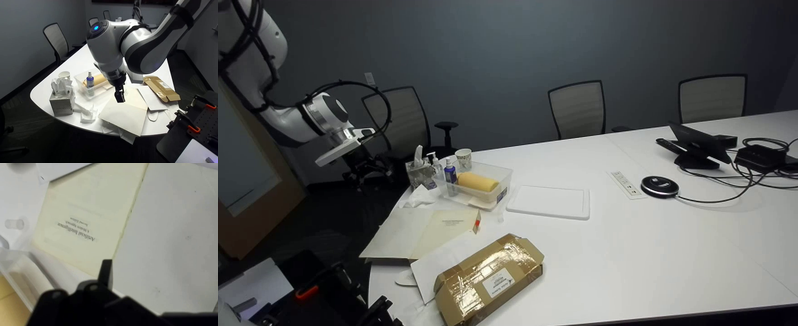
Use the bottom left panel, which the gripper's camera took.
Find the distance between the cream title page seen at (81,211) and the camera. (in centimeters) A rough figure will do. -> It's about 40 cm away.
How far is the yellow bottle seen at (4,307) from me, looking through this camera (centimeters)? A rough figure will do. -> Depth: 42 cm.
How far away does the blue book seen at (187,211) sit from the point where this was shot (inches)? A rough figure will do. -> It's about 12 in away.
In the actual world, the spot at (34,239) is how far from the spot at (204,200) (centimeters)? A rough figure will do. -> About 34 cm, straight-line.
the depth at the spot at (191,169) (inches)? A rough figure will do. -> 12 in from the camera.
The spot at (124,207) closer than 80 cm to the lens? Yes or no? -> yes
